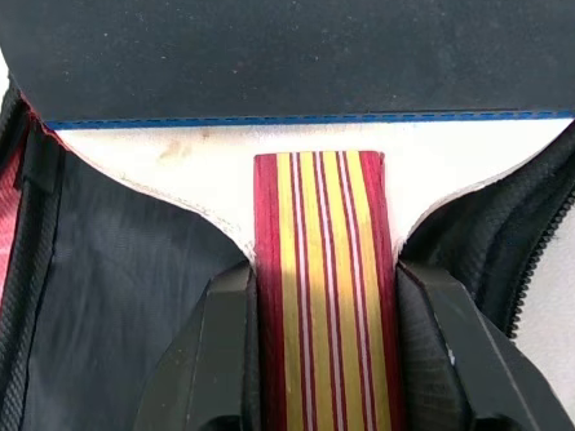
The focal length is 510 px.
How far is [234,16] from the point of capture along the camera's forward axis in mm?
112

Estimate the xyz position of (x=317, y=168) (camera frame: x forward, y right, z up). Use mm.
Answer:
(99, 6, 9)

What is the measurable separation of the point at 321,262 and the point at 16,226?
0.102 metres

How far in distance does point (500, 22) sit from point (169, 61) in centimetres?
7.1

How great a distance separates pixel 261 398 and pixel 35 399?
78 mm

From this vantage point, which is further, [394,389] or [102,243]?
[102,243]

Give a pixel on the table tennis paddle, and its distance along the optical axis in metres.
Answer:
[305, 22], 0.111 metres

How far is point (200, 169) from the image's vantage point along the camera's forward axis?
0.103 m

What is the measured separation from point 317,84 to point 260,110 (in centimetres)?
1.3

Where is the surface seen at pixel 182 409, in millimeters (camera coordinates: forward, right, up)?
(61, -13, -24)

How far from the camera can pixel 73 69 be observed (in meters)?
0.109

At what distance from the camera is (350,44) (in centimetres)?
10.9

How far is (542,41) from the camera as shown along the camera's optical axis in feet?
0.362

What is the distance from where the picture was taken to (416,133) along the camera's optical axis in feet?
0.341

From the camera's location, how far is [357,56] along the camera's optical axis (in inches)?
4.27

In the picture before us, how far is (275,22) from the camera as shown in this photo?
0.364 ft
